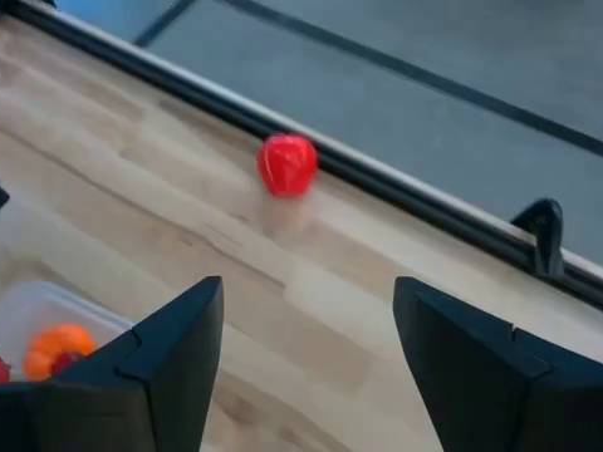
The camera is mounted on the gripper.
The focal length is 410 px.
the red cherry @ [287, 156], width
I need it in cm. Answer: 5.5 cm
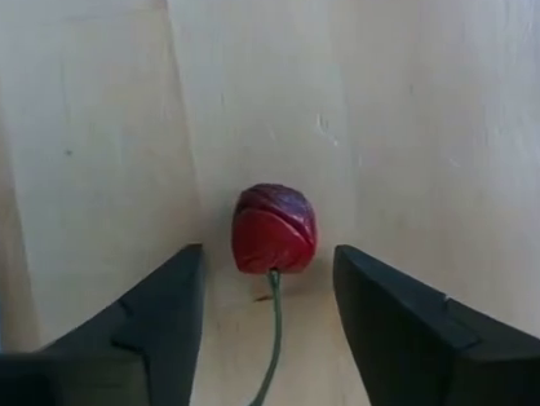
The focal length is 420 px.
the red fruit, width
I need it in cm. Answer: 1.9 cm
